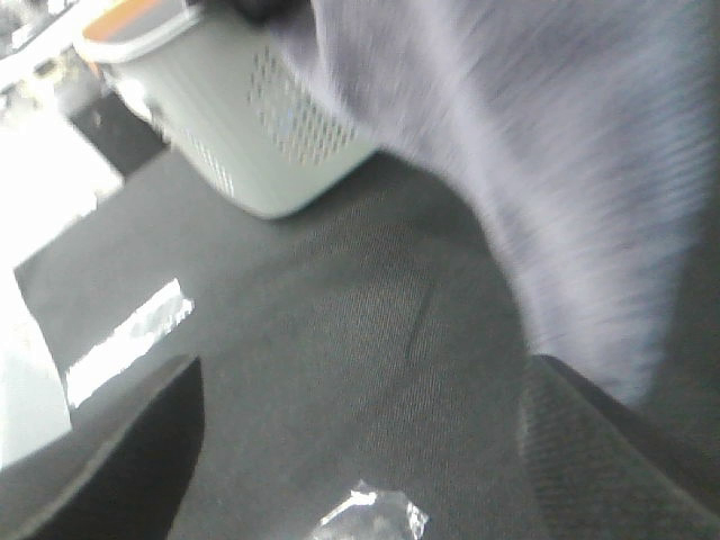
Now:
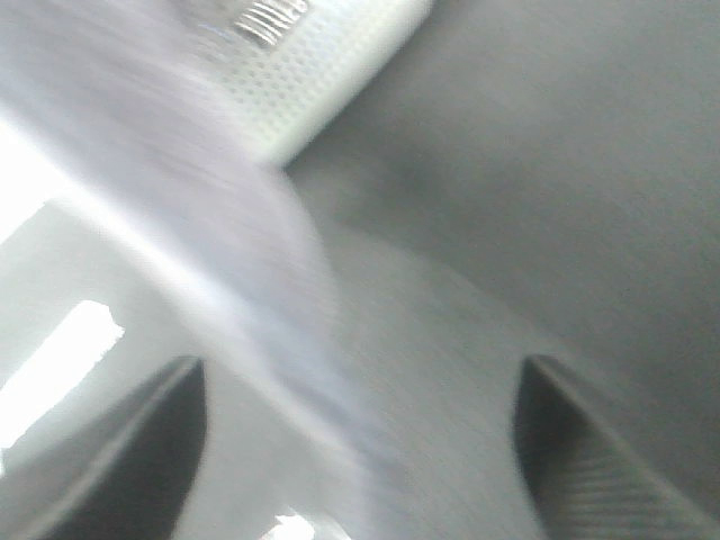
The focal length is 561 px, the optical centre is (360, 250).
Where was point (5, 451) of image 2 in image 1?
[69, 409]
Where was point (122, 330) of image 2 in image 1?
[191, 305]
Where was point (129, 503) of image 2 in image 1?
on the gripper
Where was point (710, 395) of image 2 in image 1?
out of view
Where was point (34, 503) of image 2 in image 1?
on the gripper
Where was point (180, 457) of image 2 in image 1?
on the gripper
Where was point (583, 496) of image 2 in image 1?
on the gripper
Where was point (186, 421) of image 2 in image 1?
on the gripper
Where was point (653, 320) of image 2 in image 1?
out of view
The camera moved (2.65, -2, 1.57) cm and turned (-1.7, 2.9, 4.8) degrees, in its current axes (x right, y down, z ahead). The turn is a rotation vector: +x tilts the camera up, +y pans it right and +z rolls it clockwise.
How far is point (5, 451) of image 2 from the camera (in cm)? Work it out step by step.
In image 1: (69, 409)
Lens distortion: small
Without the rotation = (69, 409) rotated by (1.7, -2.9, -4.8) degrees = (49, 421)
Shift in x = 49 - 5 = 44 px
Pixels from centre = 49 - 360 = -311 px
Depth = (focal length * move right - pixels from centre * move ahead) / shift = (561 * 2.65 - (-311) * 1.57) / 44 = (1486.65 - (-488.27)) / 44 = 1974.92 / 44 = 44.9 cm
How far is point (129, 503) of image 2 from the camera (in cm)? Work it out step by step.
In image 1: it moves with the camera, so can't triangulate
Estimated depth ~ 8.3 cm
